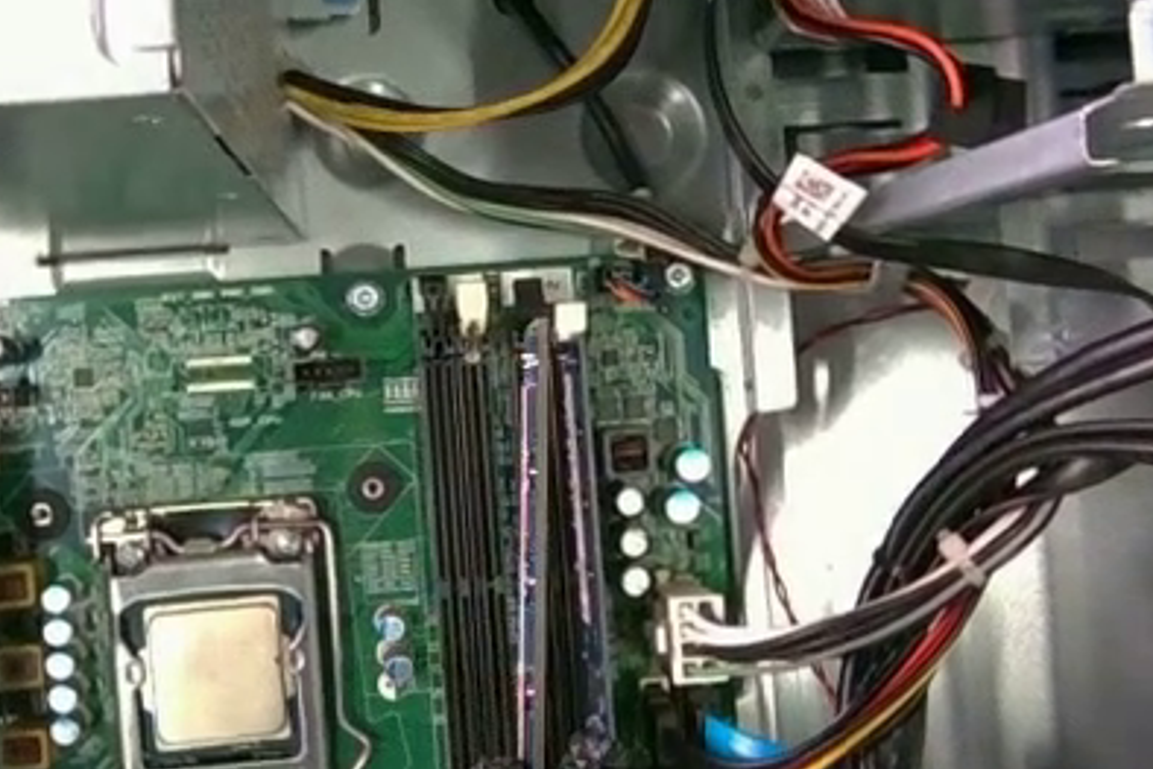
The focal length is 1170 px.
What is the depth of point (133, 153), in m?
0.156
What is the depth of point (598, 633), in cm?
25.3
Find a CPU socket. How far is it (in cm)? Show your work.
Location: (220, 589)
Endpoints: (119, 667), (336, 654)
Size in pixels = sqrt((336 - 119)^2 + (667 - 654)^2) = 217 px
True size ≈ 4.8 cm
Depth = focal length * true size / size in pixels = 1170 * 4.8 / 217 = 25.9 cm
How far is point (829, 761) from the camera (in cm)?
22.2
